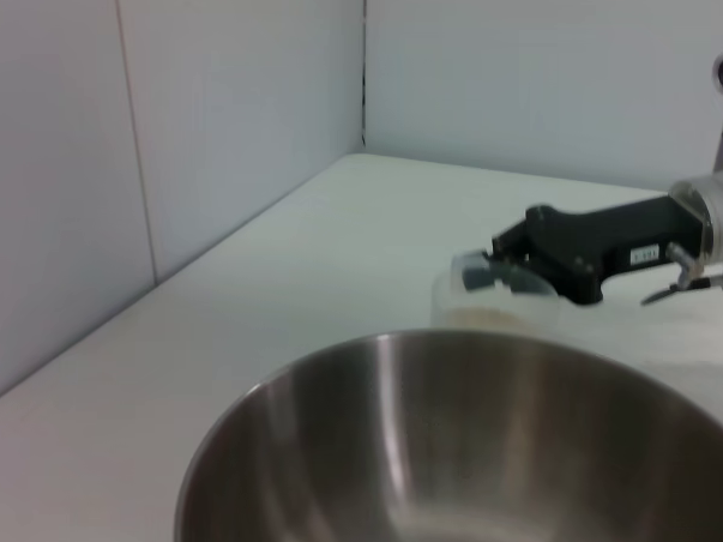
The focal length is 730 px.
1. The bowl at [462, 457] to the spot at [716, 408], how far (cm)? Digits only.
18.3
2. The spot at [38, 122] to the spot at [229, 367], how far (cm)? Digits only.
19.2
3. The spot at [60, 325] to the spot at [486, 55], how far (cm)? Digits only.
52.5
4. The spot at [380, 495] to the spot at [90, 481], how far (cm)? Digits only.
15.6
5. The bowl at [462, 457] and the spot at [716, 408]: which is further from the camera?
spot at [716, 408]
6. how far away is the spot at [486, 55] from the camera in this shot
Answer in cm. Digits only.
79.3
